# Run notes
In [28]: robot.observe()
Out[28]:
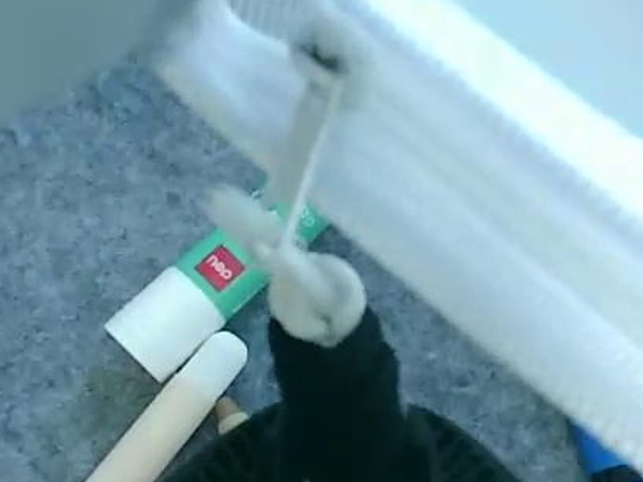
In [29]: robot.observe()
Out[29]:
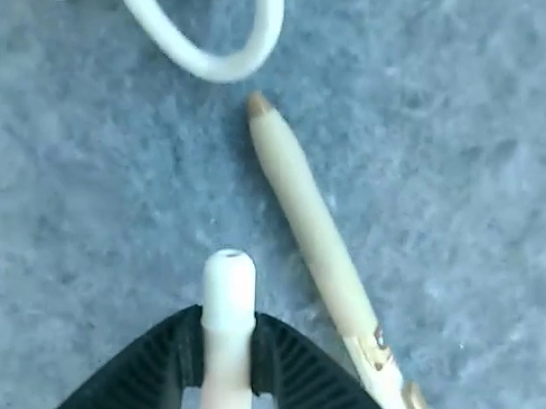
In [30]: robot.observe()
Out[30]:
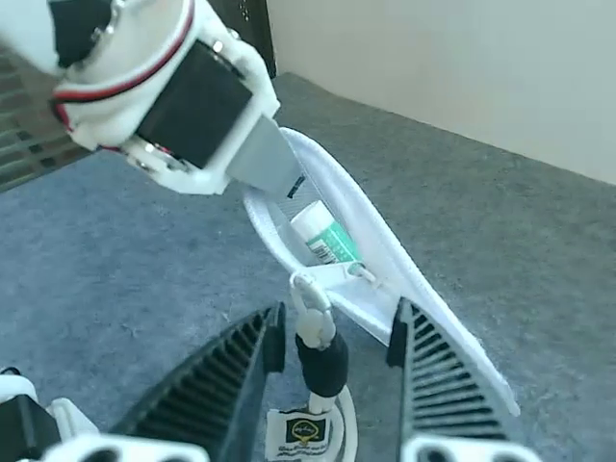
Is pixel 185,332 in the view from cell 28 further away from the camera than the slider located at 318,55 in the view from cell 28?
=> yep
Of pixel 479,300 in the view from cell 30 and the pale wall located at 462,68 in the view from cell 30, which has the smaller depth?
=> pixel 479,300 in the view from cell 30
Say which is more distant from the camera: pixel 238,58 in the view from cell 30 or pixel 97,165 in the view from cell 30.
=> pixel 97,165 in the view from cell 30
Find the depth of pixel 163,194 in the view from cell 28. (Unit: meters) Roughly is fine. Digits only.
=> 0.20
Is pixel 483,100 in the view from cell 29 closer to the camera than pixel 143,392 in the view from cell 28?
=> yep
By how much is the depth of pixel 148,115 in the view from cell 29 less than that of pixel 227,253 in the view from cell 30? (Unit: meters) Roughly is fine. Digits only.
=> 0.28
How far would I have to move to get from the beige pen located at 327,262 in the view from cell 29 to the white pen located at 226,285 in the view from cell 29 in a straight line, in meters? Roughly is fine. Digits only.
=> 0.03
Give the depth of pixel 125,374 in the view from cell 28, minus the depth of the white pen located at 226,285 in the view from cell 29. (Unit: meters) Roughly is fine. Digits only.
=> 0.06
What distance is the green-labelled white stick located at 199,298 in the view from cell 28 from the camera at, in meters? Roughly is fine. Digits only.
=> 0.17
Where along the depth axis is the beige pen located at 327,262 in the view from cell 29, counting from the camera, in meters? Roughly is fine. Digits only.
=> 0.13
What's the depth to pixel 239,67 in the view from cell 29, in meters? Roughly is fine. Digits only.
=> 0.13
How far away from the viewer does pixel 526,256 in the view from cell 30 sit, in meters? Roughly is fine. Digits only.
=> 0.38
